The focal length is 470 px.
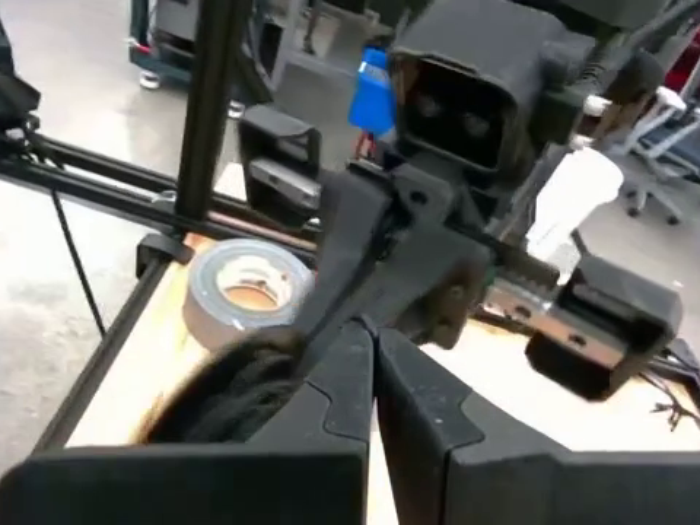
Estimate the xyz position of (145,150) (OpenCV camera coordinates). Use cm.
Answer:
(-86.5, -47.0, 194.6)

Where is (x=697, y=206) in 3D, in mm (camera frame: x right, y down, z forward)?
(2693, -435, 3759)

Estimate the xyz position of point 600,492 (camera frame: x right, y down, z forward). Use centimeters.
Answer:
(1.9, 1.8, 3.7)

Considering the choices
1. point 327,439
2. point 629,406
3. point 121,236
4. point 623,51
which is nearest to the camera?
point 327,439

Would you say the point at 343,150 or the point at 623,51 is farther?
the point at 343,150

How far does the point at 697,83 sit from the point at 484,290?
148.47 inches

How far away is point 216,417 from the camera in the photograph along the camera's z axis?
120mm

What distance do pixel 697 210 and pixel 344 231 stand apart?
4413mm

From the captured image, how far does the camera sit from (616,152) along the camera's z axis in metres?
2.627

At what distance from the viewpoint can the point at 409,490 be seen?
0.076 meters

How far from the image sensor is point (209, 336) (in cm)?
45.6

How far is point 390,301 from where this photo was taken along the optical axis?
0.157 m

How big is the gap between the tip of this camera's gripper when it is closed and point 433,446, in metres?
0.045

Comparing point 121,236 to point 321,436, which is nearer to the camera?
point 321,436

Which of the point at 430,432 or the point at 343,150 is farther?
the point at 343,150

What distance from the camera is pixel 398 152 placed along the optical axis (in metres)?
0.178

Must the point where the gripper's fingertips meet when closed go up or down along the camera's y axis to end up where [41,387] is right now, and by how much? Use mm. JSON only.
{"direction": "down", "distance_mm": 287}

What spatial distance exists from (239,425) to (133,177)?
0.566 metres

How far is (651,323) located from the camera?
0.151 meters

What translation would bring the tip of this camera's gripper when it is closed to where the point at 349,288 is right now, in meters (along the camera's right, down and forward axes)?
(-0.006, -0.010, 0.053)

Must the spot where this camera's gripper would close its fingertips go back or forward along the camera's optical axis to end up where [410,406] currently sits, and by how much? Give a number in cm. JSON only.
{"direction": "back", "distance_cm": 3.5}

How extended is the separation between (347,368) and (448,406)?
19mm

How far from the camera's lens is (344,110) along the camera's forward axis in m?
2.849

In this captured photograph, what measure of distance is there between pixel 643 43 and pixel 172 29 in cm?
252.5

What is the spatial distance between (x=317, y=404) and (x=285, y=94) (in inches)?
113.43

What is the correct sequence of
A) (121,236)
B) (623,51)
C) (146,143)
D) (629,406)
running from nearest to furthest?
(623,51), (629,406), (121,236), (146,143)

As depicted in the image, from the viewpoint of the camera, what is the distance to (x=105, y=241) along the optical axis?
1.521 m
